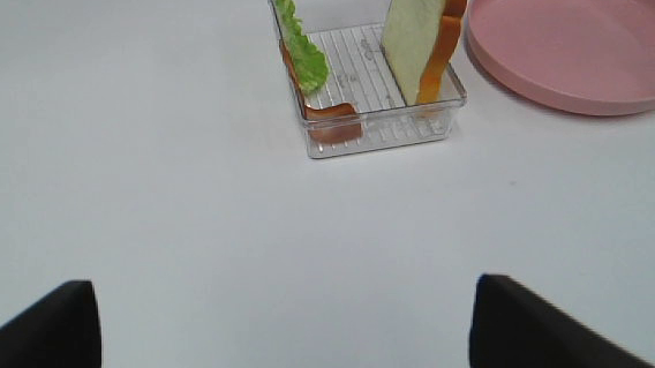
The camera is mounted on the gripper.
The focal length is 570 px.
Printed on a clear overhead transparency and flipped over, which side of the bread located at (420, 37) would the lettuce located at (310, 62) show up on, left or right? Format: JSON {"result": "right"}
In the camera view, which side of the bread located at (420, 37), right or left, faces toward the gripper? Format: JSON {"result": "left"}
